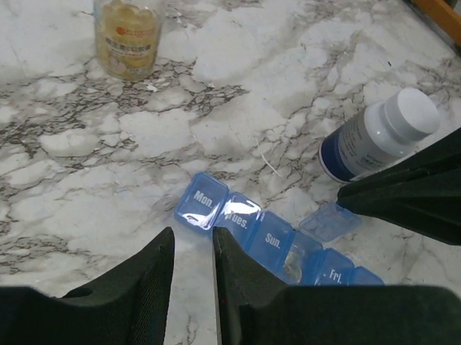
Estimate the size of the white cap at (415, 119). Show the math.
Physical size ≈ 3.7 cm
Endpoints: (397, 92), (426, 136)
Apparent size = √((426 − 397)² + (136 − 92)²) = 53 px
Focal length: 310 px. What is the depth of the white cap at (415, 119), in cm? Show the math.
Distance = focal length × physical size / apparent size = 310 × 3.7 / 53 = 21.6 cm
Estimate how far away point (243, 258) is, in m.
0.102
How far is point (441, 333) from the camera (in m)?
0.031
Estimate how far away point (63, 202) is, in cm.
21.4
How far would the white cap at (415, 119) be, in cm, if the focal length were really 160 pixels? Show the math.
Distance = focal length × physical size / apparent size = 160 × 3.7 / 53 = 11.2 cm
